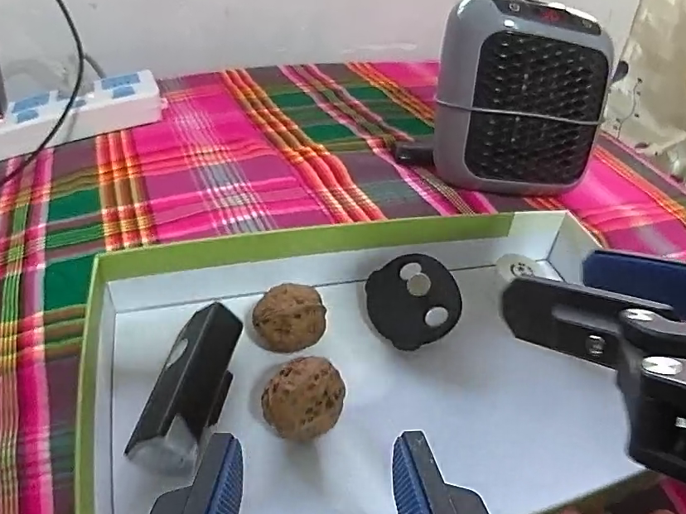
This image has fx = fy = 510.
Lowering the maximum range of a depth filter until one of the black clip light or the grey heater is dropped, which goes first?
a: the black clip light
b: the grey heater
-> b
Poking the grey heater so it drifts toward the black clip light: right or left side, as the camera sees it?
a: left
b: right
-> b
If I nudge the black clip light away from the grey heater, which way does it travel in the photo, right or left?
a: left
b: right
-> a
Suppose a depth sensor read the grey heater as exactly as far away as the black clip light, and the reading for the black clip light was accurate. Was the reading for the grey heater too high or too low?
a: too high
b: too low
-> b
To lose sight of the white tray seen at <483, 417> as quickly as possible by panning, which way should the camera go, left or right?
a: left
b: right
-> a
